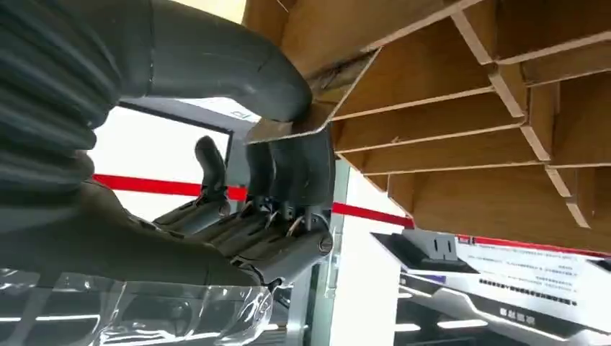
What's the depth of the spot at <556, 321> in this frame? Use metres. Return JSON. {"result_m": 5.615}
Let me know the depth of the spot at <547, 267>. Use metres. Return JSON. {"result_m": 5.848}
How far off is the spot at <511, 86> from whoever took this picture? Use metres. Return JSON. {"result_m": 0.103}
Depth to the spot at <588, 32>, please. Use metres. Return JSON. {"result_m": 0.082}
